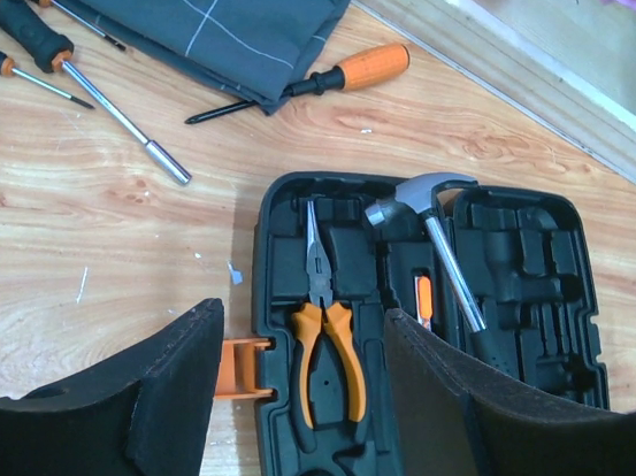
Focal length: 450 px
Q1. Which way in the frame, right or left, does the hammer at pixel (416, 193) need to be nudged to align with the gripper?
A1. Left.

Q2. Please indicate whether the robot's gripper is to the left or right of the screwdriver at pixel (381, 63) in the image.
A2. Left.

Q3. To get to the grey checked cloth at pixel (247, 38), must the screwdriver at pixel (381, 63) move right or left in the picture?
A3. Left.

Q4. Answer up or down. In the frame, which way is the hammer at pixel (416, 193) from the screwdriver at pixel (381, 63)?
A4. Down.

